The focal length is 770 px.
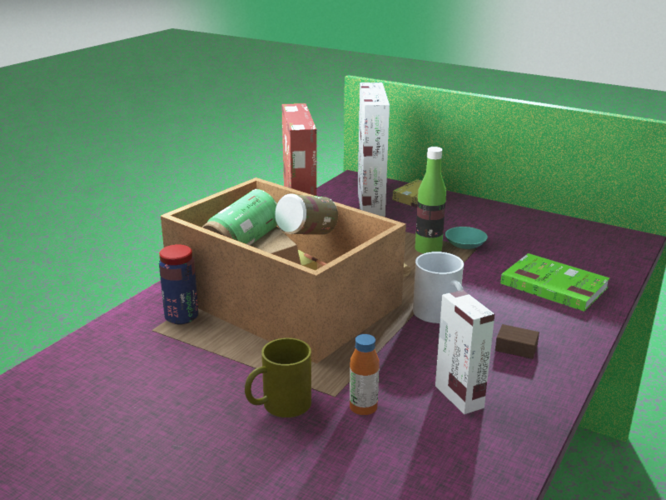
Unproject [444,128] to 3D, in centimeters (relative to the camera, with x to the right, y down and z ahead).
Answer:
(28.5, -31.0, 197.3)

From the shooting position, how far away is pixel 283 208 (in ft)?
4.706

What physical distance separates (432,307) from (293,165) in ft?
1.358

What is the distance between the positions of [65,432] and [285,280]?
41.3cm

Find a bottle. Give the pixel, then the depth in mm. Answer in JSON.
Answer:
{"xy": [431, 206], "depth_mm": 1642}

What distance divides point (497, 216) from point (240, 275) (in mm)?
782

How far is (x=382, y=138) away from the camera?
1.752m

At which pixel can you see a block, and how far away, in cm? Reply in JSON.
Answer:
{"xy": [517, 341], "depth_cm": 132.9}

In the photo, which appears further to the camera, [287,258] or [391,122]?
[391,122]

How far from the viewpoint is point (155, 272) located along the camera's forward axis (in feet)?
9.512

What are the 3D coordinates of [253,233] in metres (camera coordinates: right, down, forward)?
(-0.147, -0.030, 1.426)

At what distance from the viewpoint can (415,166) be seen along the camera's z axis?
6.749 feet

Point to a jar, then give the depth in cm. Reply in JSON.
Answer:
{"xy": [178, 284], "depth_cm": 138.2}

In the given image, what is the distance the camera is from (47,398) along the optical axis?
1.224m

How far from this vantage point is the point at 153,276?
2869 mm

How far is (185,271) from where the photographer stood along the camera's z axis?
1.376 m

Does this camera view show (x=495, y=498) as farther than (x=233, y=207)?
No

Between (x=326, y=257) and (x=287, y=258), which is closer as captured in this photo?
(x=287, y=258)

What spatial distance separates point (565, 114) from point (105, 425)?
123.5cm

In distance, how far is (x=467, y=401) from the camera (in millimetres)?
1184
